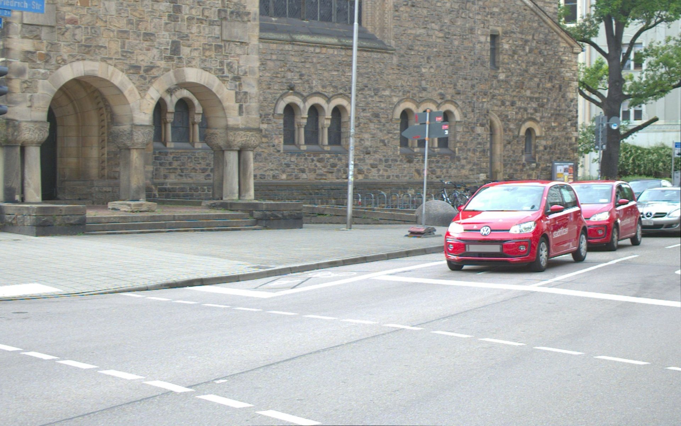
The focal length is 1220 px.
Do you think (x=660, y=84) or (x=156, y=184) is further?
(x=660, y=84)

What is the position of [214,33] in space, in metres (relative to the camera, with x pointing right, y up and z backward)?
(-3.11, 4.38, -30.52)

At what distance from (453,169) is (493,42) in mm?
5308

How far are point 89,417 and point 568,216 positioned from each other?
1375cm

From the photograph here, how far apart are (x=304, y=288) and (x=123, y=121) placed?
18.5 meters

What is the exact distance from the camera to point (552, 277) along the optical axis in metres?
18.8

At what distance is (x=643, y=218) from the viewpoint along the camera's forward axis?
26.4 metres

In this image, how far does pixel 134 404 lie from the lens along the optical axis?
8.14m

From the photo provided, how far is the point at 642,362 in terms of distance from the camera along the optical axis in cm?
1023

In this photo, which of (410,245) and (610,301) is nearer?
(610,301)

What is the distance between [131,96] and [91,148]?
5.94m

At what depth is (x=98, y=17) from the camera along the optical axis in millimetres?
28509

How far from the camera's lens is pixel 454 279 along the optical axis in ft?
61.4

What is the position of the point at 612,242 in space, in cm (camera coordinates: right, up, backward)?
(556, -68, -2463)

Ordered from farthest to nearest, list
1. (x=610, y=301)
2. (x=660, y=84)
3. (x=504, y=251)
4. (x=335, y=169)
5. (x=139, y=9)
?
(x=660, y=84), (x=335, y=169), (x=139, y=9), (x=504, y=251), (x=610, y=301)

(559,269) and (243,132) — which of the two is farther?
(243,132)

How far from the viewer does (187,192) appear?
38305mm

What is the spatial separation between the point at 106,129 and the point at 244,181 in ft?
18.6

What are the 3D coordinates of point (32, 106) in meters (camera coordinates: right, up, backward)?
(-6.92, 2.30, -27.50)

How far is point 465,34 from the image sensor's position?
151 ft

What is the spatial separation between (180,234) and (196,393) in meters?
18.9

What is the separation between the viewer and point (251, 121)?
3126 cm

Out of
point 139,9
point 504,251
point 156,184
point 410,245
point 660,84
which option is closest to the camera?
point 504,251
